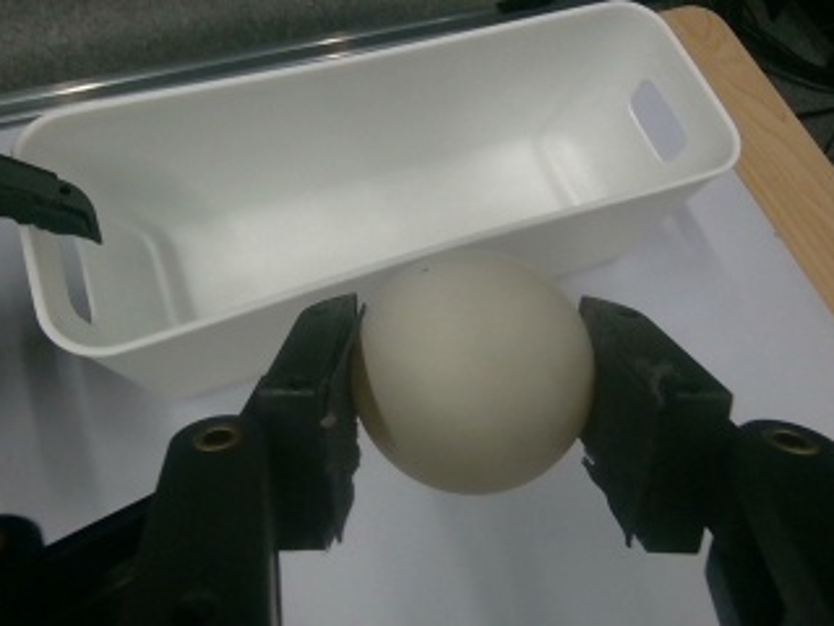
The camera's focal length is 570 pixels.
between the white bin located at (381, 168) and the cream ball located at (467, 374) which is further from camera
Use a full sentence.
Measured from the camera, the farther of the white bin located at (381, 168) and the cream ball located at (467, 374) is the white bin.
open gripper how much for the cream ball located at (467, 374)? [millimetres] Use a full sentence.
A grasp on the cream ball located at (467, 374) requires a jaw opening of about 36 millimetres.
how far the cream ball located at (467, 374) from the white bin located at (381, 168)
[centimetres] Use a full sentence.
The segment joining the cream ball located at (467, 374) and the white bin located at (381, 168) has a length of 24.4 centimetres.
